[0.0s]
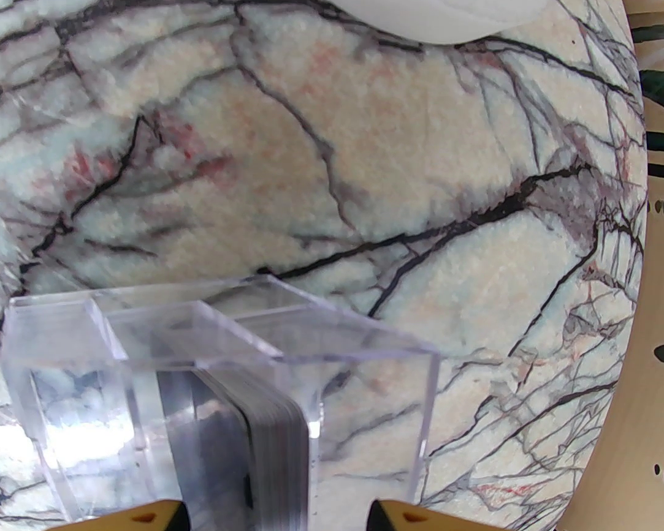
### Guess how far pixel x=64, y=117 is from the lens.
10.1 centimetres

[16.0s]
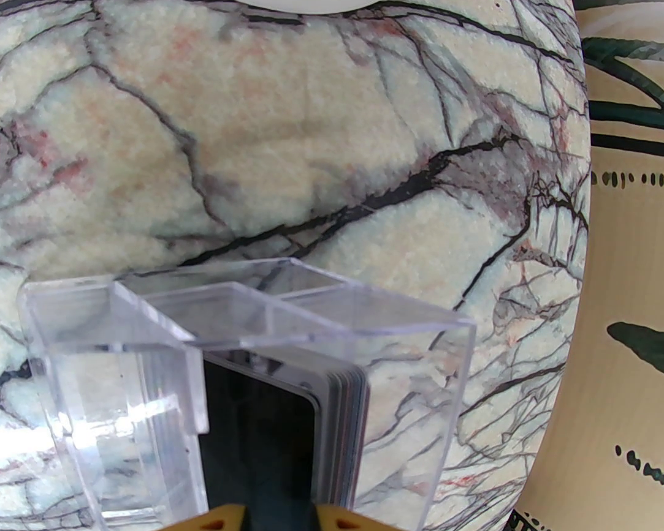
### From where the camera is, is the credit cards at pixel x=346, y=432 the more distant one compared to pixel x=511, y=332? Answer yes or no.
no

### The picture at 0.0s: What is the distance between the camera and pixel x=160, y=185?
11.7 centimetres

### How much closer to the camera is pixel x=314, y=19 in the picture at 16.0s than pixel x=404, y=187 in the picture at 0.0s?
2.3 centimetres

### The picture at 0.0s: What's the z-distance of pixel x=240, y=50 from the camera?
11.6 centimetres

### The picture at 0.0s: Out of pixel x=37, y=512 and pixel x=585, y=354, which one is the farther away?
pixel x=585, y=354

